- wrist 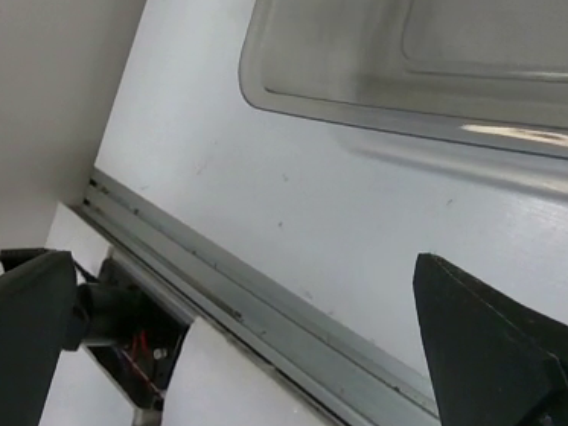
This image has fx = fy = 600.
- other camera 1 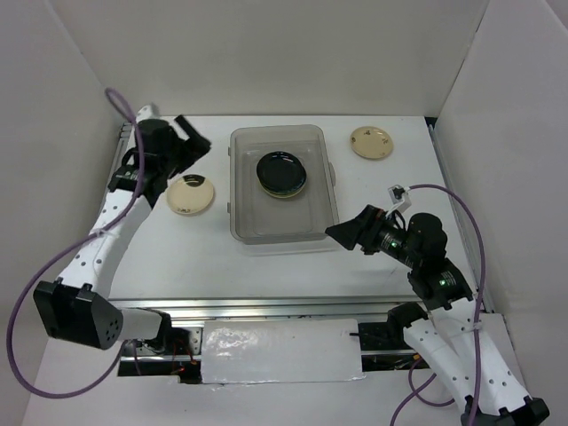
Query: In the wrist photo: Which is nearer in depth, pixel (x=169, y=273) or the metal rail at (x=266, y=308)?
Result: The metal rail at (x=266, y=308) sits closer.
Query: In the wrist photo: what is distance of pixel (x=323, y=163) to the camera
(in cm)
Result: About 47.9 centimetres from the camera.
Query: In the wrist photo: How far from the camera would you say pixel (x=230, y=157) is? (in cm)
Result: It's 57.6 centimetres away.
